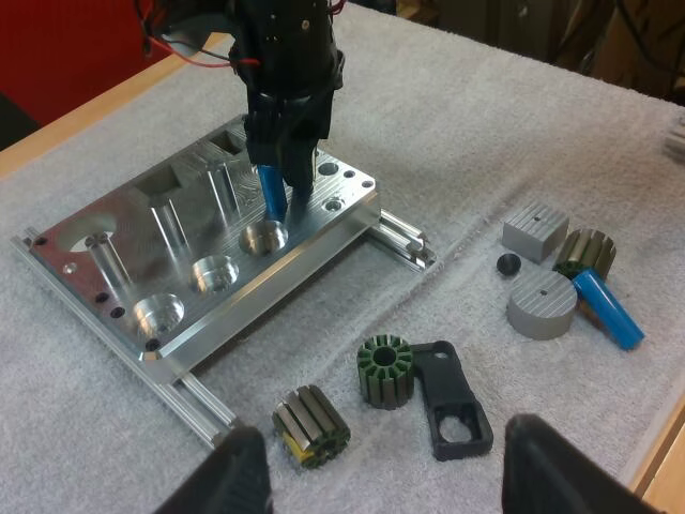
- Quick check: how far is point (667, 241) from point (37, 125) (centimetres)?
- 96.3cm
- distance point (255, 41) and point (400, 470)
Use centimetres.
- 29.1cm
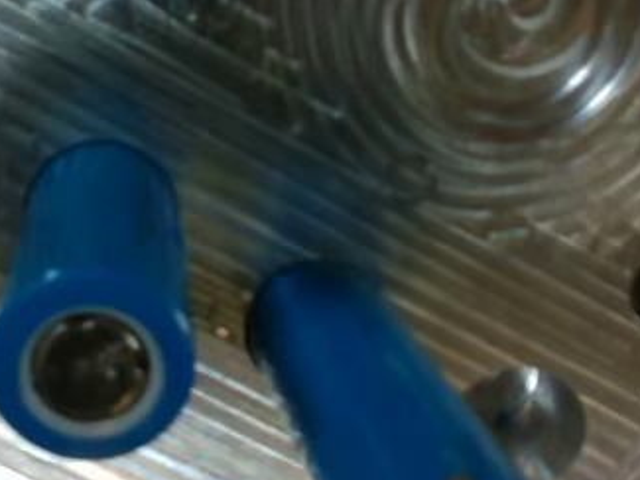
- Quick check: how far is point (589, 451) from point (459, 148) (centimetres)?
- 4.7cm
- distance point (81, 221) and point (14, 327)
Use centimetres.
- 1.7cm
